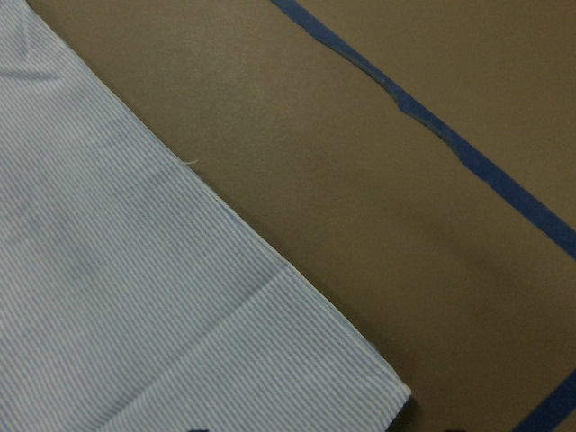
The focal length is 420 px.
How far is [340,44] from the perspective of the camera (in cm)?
23.4

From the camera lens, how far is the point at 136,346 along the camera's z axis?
214 millimetres

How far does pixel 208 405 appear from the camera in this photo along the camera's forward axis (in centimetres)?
19.7

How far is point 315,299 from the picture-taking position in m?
0.201

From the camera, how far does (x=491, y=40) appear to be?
0.217m

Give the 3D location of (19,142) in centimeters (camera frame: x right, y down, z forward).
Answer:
(-16.7, -4.4, 25.6)

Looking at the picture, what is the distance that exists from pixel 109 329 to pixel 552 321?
21.3 centimetres

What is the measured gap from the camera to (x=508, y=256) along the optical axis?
19.0cm

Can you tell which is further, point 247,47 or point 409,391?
point 247,47

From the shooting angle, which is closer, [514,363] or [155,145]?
[514,363]

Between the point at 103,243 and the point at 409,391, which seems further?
the point at 103,243

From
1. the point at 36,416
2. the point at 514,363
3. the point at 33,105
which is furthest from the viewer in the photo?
the point at 33,105

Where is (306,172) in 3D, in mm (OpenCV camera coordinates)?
(9, -22, 219)

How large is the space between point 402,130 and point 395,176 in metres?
0.025

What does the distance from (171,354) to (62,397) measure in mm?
58

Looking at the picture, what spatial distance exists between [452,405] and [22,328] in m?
0.217

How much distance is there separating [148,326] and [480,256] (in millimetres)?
167

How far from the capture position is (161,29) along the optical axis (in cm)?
26.2

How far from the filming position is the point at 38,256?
23.4 cm

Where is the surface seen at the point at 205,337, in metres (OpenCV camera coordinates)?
(-0.042, 0.062, 0.209)

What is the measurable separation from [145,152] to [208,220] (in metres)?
0.058

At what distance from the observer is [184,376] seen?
0.205 meters

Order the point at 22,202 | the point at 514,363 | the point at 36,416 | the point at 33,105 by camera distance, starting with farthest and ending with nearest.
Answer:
the point at 33,105, the point at 22,202, the point at 36,416, the point at 514,363
